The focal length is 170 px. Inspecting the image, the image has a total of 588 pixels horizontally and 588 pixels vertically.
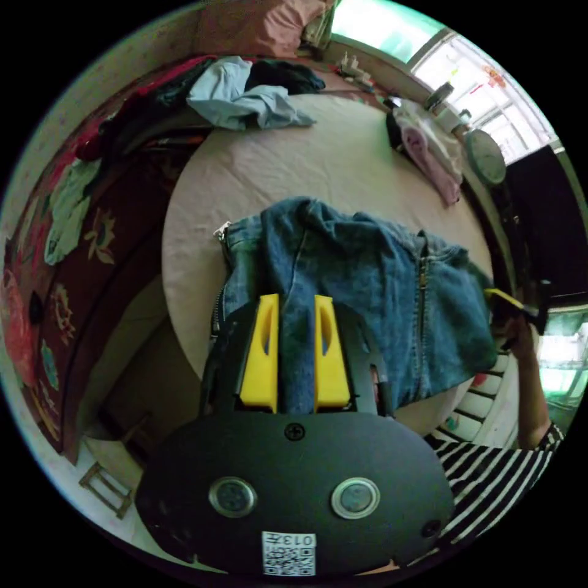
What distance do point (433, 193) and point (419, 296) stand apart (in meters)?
0.356

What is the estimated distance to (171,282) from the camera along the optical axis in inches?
7.86

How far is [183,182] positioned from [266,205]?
15.2 centimetres

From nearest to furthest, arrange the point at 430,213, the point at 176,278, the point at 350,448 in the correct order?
the point at 350,448 < the point at 176,278 < the point at 430,213

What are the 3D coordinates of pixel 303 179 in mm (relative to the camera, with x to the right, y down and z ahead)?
(12, -199, 247)

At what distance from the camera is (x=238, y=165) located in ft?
0.739

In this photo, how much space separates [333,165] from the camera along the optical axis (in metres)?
0.262

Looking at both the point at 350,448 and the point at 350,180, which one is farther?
the point at 350,180

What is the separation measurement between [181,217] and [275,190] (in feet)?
0.490

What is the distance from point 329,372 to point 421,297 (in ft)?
0.790

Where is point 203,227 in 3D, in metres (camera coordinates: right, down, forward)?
(-0.133, -0.102, 0.211)

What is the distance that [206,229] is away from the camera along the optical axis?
0.697ft

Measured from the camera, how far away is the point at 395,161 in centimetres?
30.4

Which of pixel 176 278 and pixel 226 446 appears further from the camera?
pixel 176 278

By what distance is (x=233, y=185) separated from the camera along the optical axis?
22.2 cm

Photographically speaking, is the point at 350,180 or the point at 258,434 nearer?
the point at 258,434

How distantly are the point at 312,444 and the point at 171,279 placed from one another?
0.247 meters

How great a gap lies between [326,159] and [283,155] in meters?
0.083

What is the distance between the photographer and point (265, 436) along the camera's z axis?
4.4 centimetres

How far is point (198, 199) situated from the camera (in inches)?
8.30

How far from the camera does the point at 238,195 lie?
22.4cm

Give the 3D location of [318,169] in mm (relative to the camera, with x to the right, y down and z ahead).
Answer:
(39, -230, 255)

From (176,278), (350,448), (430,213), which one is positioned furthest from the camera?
(430,213)
